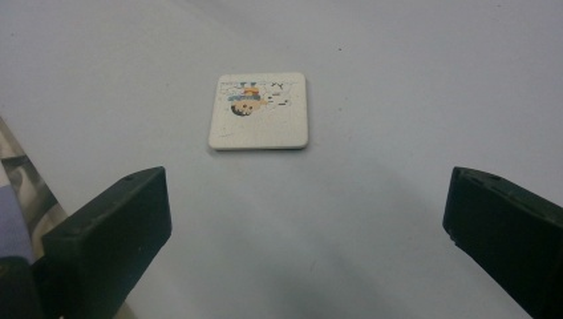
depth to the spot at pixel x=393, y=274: 13.3 cm.
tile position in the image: x=259, y=110
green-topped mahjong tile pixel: No green-topped mahjong tile in this image.
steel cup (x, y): Not in this picture.
